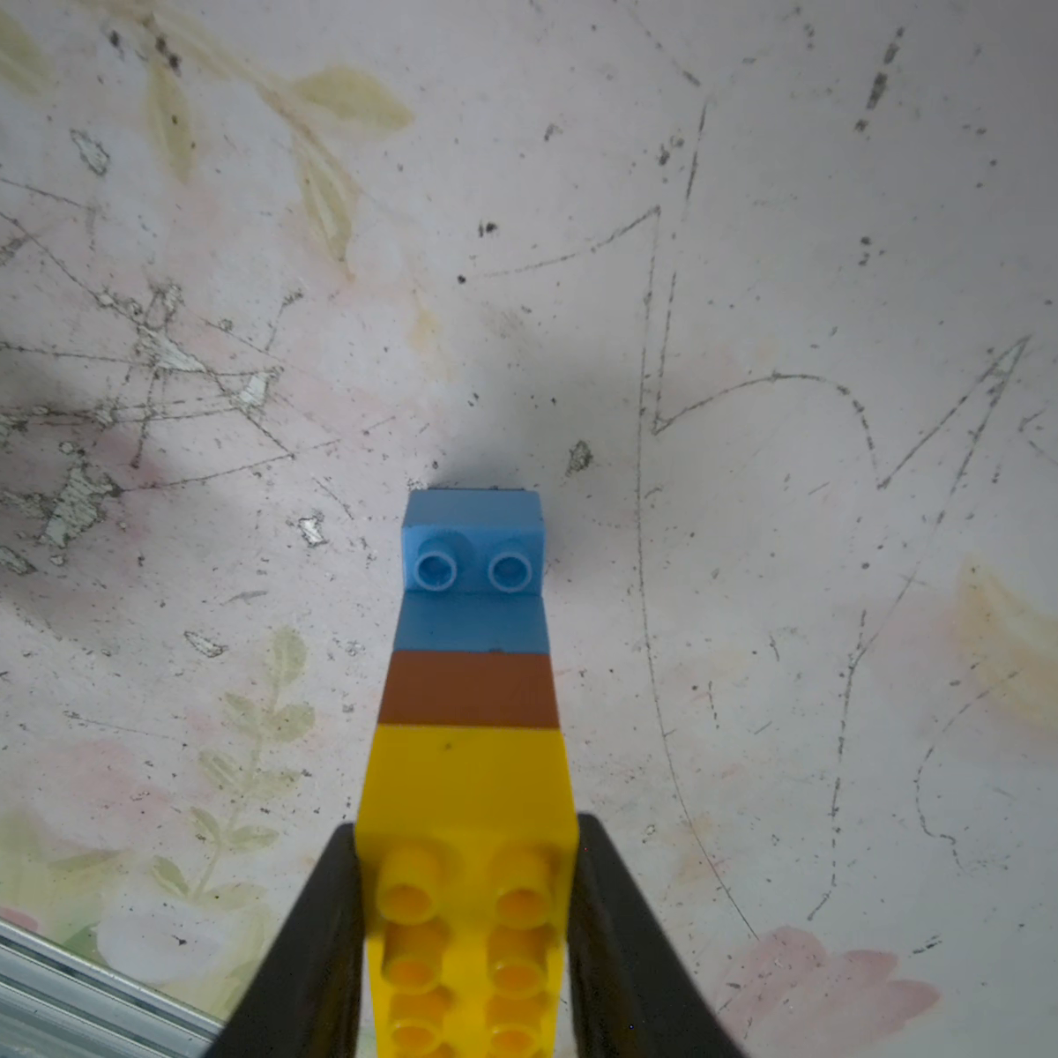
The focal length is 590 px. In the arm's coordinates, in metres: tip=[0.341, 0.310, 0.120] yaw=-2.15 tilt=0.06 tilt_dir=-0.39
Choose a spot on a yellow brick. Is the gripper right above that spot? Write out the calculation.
Yellow brick: at (470, 787)
Going straight down, the gripper lands at: (461, 857)
Offset right in the image ≈ 0.001 m
Offset up in the image ≈ 0.014 m
Image right, in the arm's axes = (cos(yaw), sin(yaw)) = (cos(-2.15), sin(-2.15)) = (-0.547, -0.837)
Image up, in the arm's axes = (-sin(yaw), cos(yaw)) = (0.837, -0.547)
Move = offset right × image right + offset up × image up = 0.001 × (-0.547, -0.837) + 0.014 × (0.837, -0.547) = (0.011, -0.008) m
Target = tip + move = (0.341, 0.310) + (0.011, -0.008) = (0.352, 0.302) m
Length of the move = √(0.011² + (-0.008)²) = 0.014 m
Lined up (within 0.02 m)? 0.014 < 0.02, so yes
